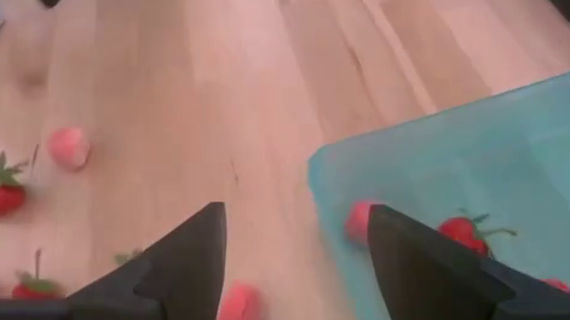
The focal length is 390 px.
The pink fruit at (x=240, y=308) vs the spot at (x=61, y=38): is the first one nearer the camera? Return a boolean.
true

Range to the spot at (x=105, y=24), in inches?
15.6 in

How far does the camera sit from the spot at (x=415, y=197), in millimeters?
287 mm

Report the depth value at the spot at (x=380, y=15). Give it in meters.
0.388 m

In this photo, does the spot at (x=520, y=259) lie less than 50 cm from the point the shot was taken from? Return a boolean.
true

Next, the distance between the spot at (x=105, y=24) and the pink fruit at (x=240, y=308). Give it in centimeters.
32.7 cm

